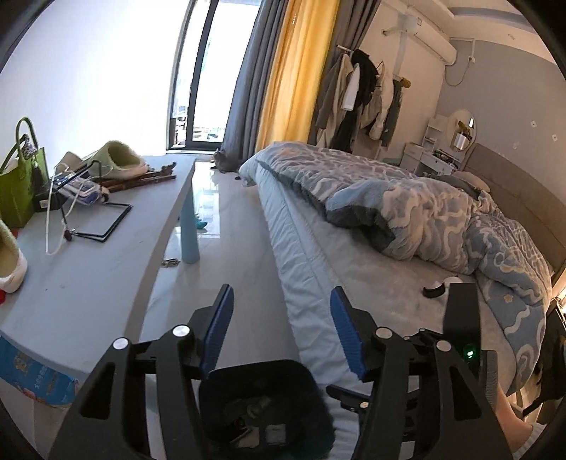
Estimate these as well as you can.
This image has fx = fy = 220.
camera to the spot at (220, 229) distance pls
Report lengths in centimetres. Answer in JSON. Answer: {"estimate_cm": 115.0}
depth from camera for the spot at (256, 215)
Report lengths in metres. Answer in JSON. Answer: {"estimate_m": 1.338}
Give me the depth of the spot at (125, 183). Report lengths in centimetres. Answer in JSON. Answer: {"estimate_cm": 43.5}
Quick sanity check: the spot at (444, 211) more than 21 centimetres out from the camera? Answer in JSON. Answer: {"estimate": true}
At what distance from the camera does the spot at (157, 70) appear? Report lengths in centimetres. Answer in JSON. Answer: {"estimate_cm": 111.3}
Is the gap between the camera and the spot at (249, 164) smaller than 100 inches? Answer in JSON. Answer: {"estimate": true}
